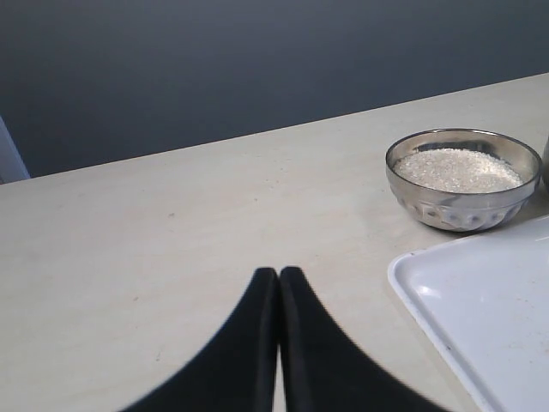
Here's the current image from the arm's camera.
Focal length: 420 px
[request] Approach-axis distance from fingertips to the white tray at 480,318, please. (in inches) Just the number.
[reply] 7.0
[request] To line the hand up with the white tray at 480,318, how far left or right, and how far up or down, in inches? Just the number. Use signs: + is left and down.
[reply] -6.4, +5.6
[request] How far left or right should I steer the arm to line up with the steel bowl at 462,178, in inches? Just the number. Positive means left.
[reply] -8.0
[request] Project the fingertip-to-steel bowl at 462,178 vector onto the approach axis: how long is it, in inches? Just the number.
[reply] 13.1
